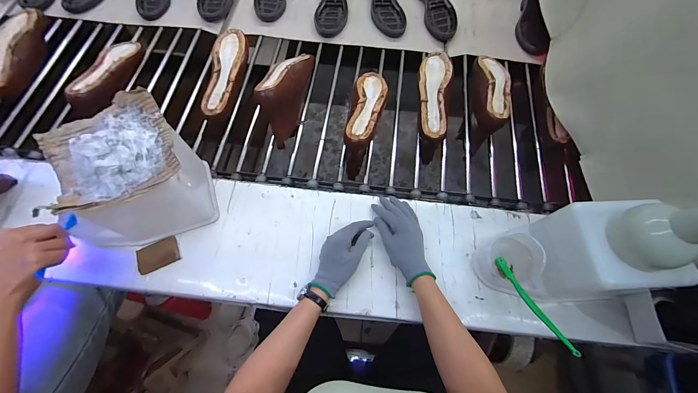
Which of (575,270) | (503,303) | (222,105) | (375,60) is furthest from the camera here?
(375,60)

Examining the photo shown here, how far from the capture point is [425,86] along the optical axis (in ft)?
2.281

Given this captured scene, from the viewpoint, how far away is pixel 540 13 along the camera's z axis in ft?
2.648

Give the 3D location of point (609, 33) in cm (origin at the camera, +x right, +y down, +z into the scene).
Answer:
(52.9, -33.1, 60.5)

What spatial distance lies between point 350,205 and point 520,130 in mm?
519

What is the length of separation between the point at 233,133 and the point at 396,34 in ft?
1.763

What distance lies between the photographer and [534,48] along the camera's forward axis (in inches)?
31.64

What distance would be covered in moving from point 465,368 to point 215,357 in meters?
1.118

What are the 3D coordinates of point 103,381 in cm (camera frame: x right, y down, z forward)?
(-73.7, 55.5, 89.4)

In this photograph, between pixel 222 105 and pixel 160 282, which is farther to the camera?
pixel 222 105

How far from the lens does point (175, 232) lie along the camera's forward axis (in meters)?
0.579

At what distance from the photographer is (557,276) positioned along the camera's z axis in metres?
0.492

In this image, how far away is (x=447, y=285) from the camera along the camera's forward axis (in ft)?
1.826

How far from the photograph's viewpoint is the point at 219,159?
686mm

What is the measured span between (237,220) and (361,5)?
0.742m

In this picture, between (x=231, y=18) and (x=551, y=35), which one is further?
(x=231, y=18)

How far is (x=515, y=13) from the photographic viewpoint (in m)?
0.891

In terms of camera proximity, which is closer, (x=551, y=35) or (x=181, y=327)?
(x=551, y=35)

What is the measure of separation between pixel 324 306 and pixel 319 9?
0.817 meters

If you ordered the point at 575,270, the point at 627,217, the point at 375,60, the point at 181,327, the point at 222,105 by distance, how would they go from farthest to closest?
the point at 181,327
the point at 375,60
the point at 222,105
the point at 575,270
the point at 627,217

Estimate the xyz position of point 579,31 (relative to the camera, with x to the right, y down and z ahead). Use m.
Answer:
(0.521, -0.373, 0.672)

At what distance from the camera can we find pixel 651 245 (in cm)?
38.7

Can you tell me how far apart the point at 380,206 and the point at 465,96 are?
1.337 feet
